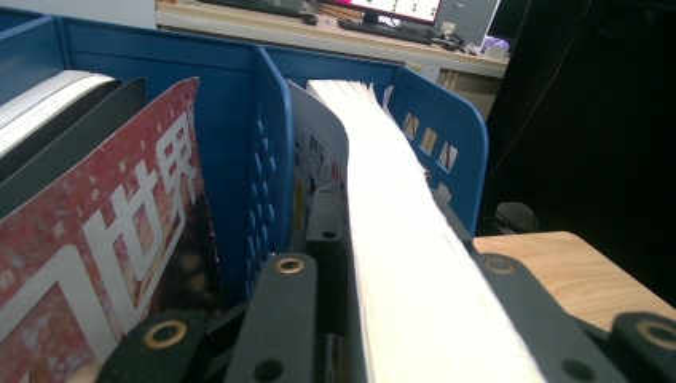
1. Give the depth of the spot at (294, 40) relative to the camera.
about 1285 millimetres
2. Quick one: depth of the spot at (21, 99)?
about 107 millimetres
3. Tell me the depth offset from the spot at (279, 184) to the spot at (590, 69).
about 1182 millimetres
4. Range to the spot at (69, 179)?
about 71 millimetres
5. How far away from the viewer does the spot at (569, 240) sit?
about 617 millimetres
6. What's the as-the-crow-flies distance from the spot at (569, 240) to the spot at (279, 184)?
about 674 millimetres
